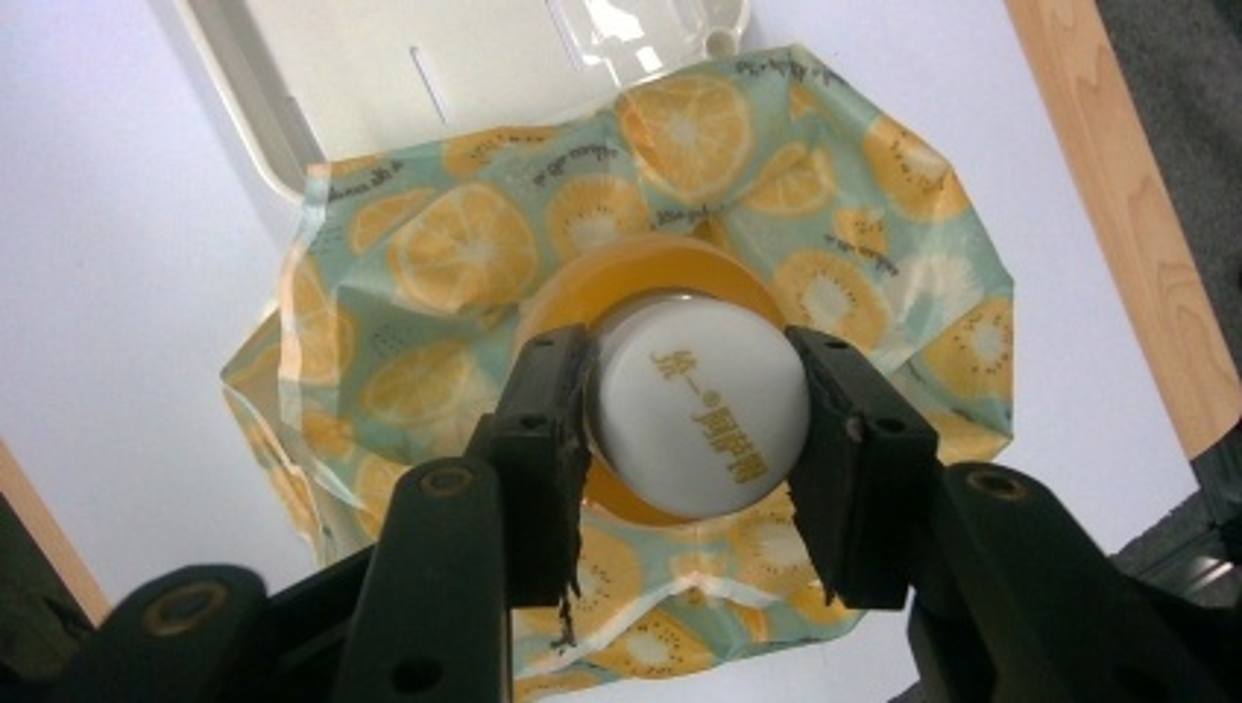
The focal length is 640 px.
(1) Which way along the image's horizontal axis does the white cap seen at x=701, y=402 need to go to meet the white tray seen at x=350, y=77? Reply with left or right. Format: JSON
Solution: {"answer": "left"}
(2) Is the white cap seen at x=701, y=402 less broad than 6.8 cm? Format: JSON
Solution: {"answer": true}
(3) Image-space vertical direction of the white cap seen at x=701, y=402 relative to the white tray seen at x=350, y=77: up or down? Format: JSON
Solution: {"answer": "down"}
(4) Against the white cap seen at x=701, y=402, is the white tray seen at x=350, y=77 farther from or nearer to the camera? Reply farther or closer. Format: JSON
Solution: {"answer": "farther"}
